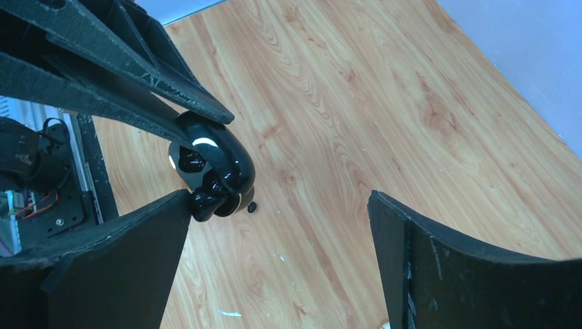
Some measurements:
> From where this photo was taken, how far away is the spot at pixel x=214, y=14? (Unit: inches) Tell me briefly.
About 24.1 inches from the camera.
> Verify: the spot at pixel x=365, y=172 has smaller depth from the camera than the spot at pixel x=43, y=49. Answer yes or no.
no
> Depth estimate for the spot at pixel x=152, y=297, please. (Unit: inches) Answer in a sentence.
I'd estimate 4.3 inches.
> Distance of the spot at pixel x=442, y=100 from camera < 10 inches? Answer yes or no.
no
> What's the depth of the spot at pixel x=513, y=164 in this frame? (Unit: inches) Answer in a sentence.
It's 18.5 inches away.
> Based on this photo, what's the distance between the spot at pixel x=43, y=49 and the spot at pixel x=513, y=164? (Unit: inches) Answer in a sentence.
It comes to 23.0 inches.
> What's the camera's distance to the spot at pixel x=301, y=20? (Unit: inches) Answer in a sentence.
It's roughly 23.3 inches from the lens.
